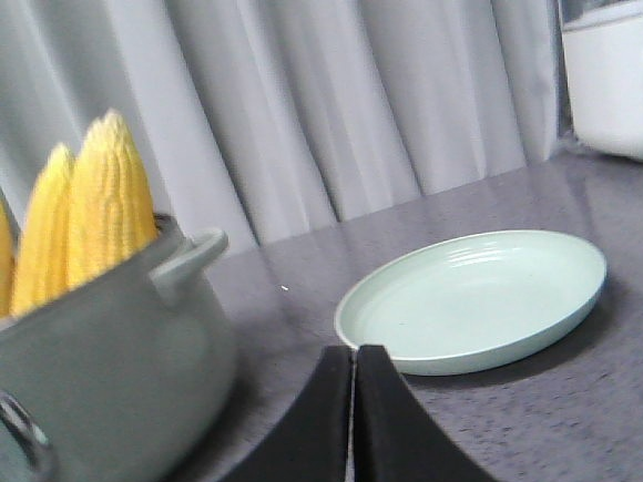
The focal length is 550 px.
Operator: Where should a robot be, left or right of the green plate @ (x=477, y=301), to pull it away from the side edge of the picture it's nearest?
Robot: left
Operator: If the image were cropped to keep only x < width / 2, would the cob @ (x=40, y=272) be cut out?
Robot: no
